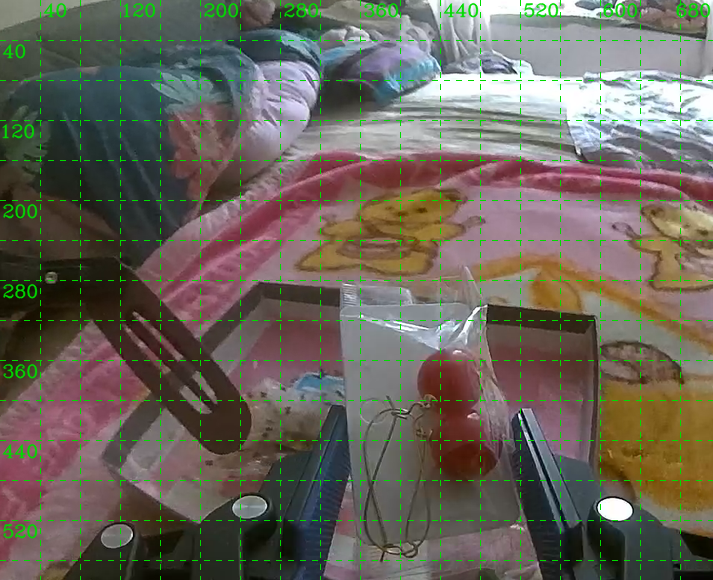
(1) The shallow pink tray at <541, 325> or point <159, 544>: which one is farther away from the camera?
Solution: shallow pink tray at <541, 325>
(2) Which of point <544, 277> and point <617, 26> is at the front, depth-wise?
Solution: point <544, 277>
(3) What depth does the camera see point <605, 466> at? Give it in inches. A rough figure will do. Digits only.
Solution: 9
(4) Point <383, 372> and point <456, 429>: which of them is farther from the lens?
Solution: point <383, 372>
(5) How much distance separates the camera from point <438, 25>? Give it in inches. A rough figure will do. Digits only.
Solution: 89
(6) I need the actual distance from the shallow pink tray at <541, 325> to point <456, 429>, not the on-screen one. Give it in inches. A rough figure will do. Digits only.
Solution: 10
